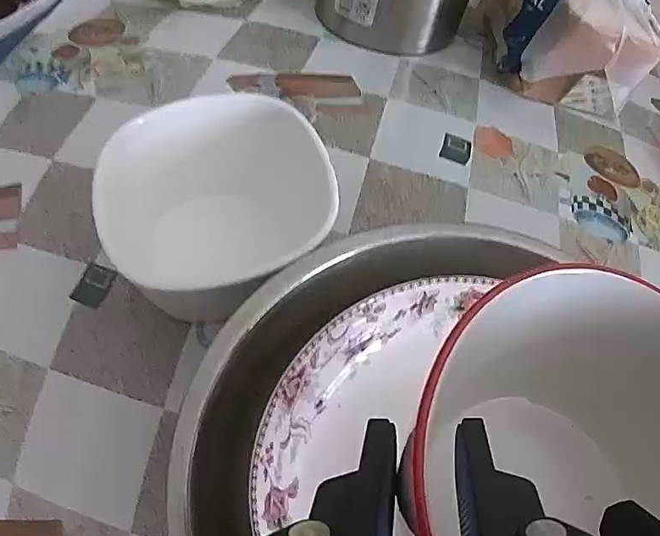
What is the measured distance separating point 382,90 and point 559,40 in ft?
0.445

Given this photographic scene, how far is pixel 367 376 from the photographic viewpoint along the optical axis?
0.708 feet

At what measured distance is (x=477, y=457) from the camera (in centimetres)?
9.7

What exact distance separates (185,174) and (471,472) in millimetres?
237

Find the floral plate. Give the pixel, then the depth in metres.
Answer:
(339, 363), 0.210 metres

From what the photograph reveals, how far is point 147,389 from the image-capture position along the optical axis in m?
0.241

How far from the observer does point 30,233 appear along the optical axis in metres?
0.276

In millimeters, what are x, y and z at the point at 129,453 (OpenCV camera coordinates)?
(-98, 85, 223)

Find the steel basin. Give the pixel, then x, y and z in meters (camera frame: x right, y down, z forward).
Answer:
(220,363), at (-0.041, 0.034, 0.187)

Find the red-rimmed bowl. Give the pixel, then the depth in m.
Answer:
(601,439), 0.152 m

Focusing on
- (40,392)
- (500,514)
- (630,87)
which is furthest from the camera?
(630,87)

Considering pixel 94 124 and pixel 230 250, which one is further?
pixel 94 124

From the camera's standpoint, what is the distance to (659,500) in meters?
0.132

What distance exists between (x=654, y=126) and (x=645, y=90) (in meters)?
0.061

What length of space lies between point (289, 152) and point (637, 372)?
0.629ft

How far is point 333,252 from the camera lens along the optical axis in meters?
0.215

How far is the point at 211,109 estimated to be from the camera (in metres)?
0.259

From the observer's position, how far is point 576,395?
0.152 m

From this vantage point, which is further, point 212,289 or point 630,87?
point 630,87

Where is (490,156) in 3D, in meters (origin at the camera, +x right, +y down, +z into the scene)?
(0.110, -0.080, 0.348)
